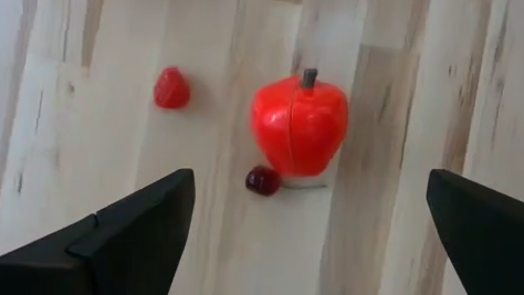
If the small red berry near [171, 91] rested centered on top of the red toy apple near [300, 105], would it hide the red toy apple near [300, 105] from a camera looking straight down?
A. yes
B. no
B
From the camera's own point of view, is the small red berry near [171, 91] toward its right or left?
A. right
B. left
B
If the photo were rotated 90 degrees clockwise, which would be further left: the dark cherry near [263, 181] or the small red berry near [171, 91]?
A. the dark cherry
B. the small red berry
A
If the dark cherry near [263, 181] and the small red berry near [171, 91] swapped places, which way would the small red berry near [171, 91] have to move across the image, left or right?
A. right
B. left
A
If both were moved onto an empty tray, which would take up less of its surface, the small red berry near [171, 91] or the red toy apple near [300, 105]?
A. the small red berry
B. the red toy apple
A
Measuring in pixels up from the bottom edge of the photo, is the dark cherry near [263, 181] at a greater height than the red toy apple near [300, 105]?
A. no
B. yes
A
